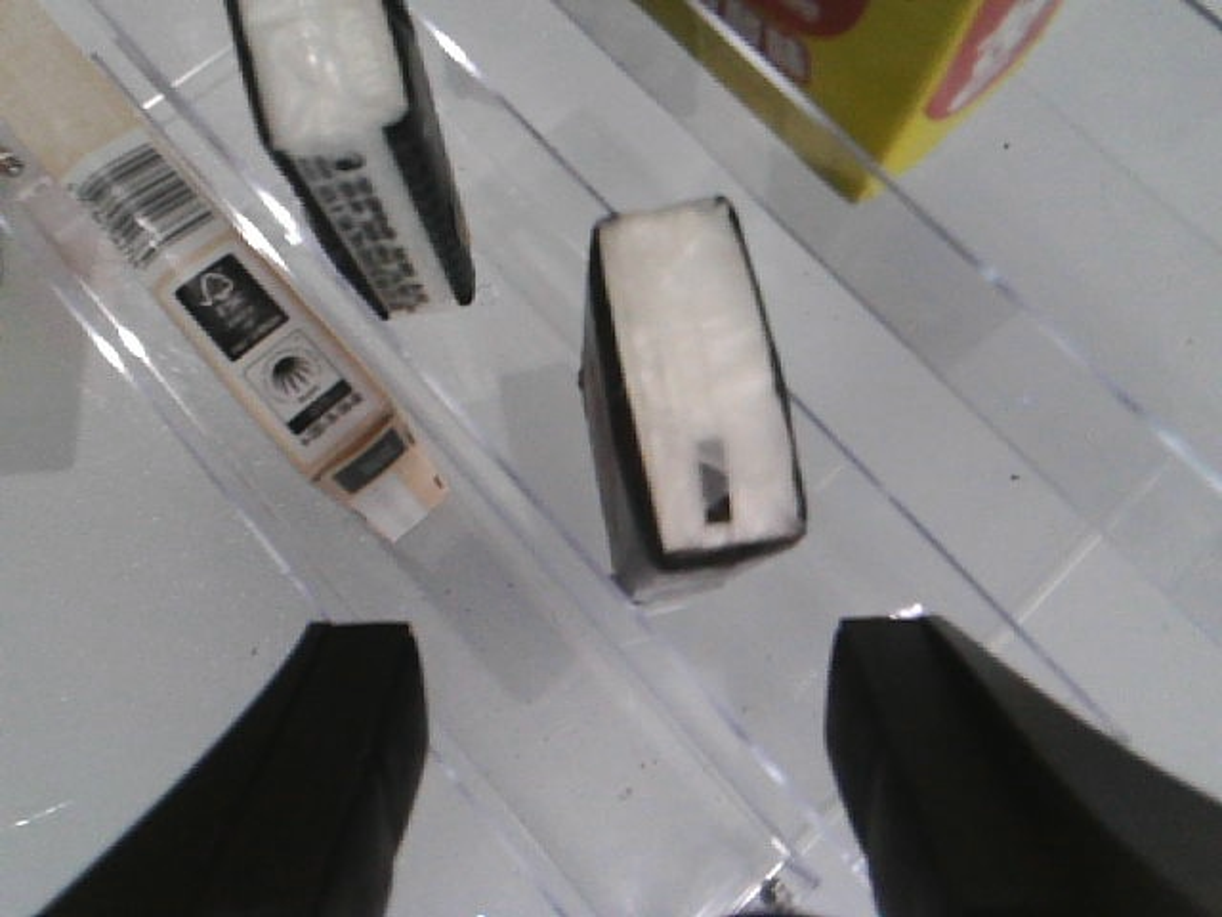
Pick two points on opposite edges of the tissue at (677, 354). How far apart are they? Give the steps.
Real size: about 5.6 cm
Edges: (652, 211), (718, 578)
Size in the image = sqrt((718 - 652)^2 + (578 - 211)^2) = 373 px
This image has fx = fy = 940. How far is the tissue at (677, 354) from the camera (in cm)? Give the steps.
Depth = focal length * real size / size in the image = 940 * 5.6 / 373 = 14.1 cm
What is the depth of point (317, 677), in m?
0.101
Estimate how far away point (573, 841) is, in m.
0.259
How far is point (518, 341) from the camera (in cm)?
29.6
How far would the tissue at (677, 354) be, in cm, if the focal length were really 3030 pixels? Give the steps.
Depth = focal length * real size / size in the image = 3030 * 5.6 / 373 = 45.5 cm
